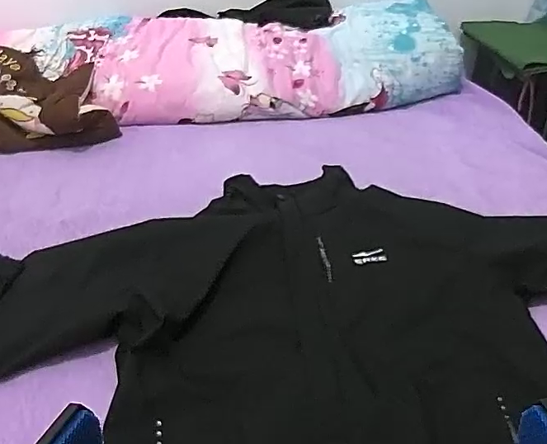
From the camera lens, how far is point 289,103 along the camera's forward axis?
1170mm

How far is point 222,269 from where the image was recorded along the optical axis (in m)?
0.700

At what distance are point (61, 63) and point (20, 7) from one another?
1.235ft

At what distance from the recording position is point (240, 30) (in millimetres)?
1285

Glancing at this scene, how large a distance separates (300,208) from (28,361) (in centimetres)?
49.1

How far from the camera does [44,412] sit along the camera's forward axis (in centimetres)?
52.4

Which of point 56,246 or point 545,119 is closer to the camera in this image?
point 56,246

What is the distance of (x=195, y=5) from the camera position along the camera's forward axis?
1.425 metres

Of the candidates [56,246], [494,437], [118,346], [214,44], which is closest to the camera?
[494,437]

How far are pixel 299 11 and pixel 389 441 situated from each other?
1.174m

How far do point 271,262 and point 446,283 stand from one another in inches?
9.93

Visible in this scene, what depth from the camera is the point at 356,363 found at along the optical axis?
0.584 meters

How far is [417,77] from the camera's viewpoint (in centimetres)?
120.3

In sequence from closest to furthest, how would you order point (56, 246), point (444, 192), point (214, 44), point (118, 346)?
1. point (118, 346)
2. point (56, 246)
3. point (444, 192)
4. point (214, 44)

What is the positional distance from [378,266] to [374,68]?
0.655 meters

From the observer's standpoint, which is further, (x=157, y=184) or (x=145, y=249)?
(x=157, y=184)

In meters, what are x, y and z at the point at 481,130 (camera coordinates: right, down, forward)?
(0.480, -0.221, 1.113)

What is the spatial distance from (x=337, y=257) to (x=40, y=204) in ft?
1.865

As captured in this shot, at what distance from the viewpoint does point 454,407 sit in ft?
1.742

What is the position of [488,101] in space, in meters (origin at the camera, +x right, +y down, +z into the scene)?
(0.550, -0.322, 1.222)

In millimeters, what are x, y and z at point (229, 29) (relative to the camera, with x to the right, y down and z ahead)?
(-119, -510, 1282)

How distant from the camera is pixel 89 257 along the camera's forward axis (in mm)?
703

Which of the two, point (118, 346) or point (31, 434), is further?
point (118, 346)
